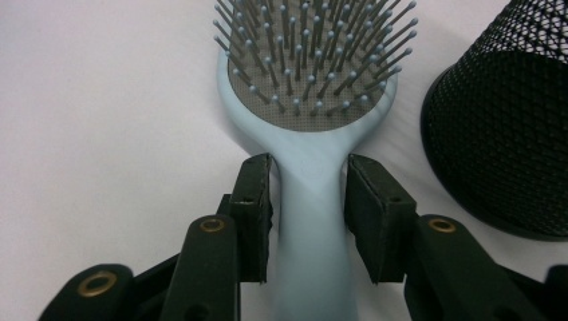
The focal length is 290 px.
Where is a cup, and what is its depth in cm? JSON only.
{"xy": [509, 134], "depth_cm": 8.2}
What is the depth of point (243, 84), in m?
0.10
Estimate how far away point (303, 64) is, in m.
0.10
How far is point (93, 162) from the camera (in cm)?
11.7
